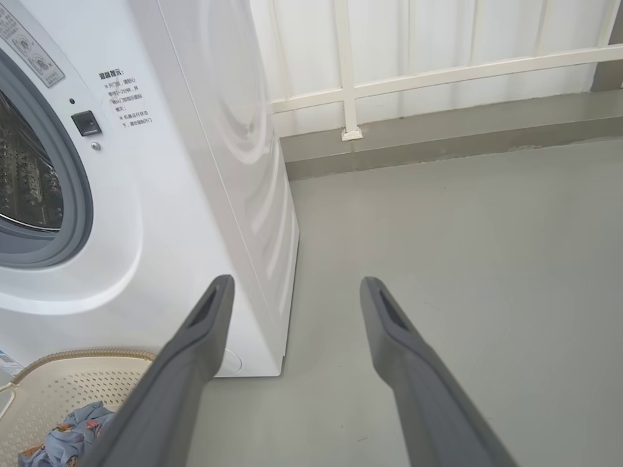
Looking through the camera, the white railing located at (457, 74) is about 1018 mm away.
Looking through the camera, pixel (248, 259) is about 427 mm away.
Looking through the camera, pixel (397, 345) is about 81 mm away.
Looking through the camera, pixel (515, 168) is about 942 mm away.
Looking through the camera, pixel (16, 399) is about 452 mm away.
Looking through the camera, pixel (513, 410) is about 453 mm away.
